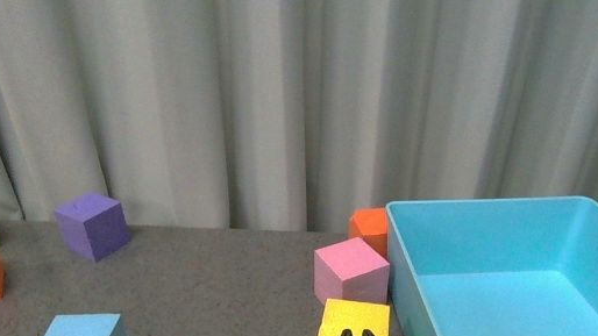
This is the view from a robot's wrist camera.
Q1. If you cut the photo in half but wanted to keep the purple cube at (92, 226), which half would you keep, left or right?
(a) right
(b) left
A1. (b) left

Q2. A curtain is raised over the photo from its bottom edge. Which of the purple cube at (92, 226) or the yellow cube at (343, 314) gets covered first?
(a) the purple cube
(b) the yellow cube
A2. (b) the yellow cube

Q3. To stop the purple cube at (92, 226) from being pushed sideways into the yellow cube at (343, 314), which side of the purple cube at (92, 226) should a stopper go on, left or right, as the camera sees it?
(a) right
(b) left
A3. (a) right

